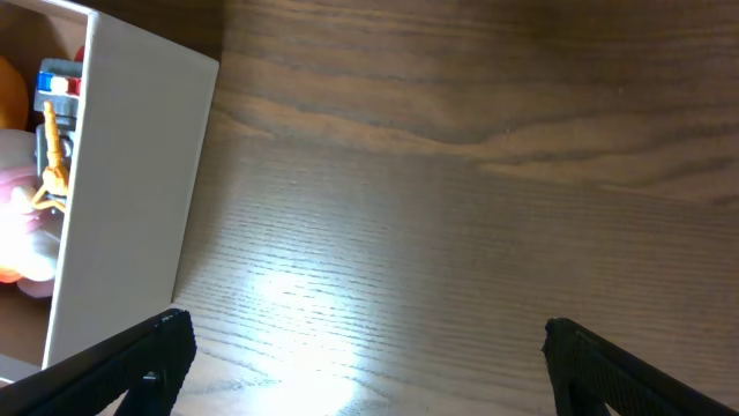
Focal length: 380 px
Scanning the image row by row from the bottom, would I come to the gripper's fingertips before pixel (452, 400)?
no
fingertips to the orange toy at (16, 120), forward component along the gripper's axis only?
175 millimetres
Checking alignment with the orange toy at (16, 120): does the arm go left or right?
left
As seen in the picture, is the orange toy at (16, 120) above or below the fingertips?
above
